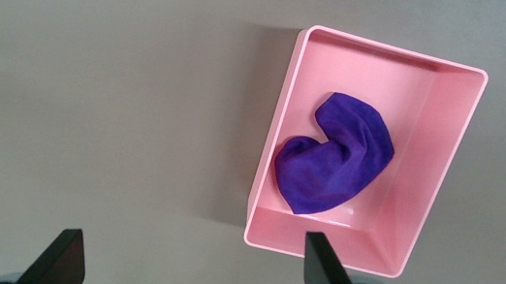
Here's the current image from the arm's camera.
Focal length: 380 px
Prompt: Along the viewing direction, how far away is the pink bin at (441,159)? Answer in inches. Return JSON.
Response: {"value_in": 20.3}

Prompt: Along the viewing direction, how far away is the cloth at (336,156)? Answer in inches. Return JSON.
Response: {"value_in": 21.7}

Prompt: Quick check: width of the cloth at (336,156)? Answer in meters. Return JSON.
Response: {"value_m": 0.117}

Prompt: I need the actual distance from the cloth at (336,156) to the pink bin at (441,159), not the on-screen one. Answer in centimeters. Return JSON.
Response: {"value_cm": 14.0}

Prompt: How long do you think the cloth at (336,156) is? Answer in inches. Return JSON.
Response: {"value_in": 7.9}

